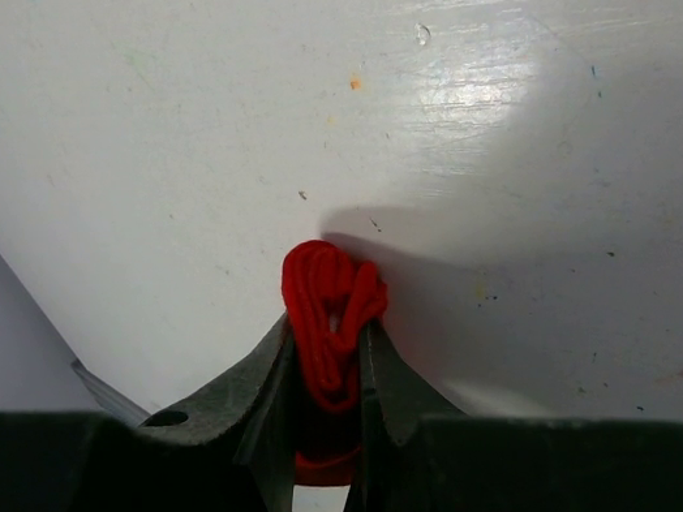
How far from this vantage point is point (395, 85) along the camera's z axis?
108 millimetres

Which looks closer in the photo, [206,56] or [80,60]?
[206,56]

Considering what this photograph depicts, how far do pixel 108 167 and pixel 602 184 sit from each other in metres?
0.204

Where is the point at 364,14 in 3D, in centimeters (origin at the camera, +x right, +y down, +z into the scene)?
(0.5, -4.8, 10.3)

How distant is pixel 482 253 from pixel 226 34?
0.278 feet

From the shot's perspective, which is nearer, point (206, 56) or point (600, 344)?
point (600, 344)

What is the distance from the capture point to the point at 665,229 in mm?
89

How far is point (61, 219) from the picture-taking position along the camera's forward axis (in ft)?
1.052

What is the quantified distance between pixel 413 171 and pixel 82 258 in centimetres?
29.3

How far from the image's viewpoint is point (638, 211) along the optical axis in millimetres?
90

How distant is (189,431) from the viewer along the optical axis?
6.7 centimetres

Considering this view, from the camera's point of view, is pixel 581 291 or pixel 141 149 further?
pixel 141 149

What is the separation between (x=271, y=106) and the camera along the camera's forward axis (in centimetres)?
13.6

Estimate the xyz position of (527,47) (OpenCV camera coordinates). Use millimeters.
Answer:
(32, -35, 86)

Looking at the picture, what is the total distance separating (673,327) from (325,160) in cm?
8.8

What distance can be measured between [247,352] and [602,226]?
190mm

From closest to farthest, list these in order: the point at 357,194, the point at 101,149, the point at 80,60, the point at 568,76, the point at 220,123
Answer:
the point at 568,76 → the point at 357,194 → the point at 220,123 → the point at 80,60 → the point at 101,149

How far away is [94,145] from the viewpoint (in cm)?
22.3

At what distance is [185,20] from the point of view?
13.8 cm

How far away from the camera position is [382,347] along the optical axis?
113 millimetres

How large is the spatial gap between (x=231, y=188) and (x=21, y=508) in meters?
0.148

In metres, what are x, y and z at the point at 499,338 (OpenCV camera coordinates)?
(0.041, 0.021, 0.132)

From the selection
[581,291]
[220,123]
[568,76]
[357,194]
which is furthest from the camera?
[220,123]
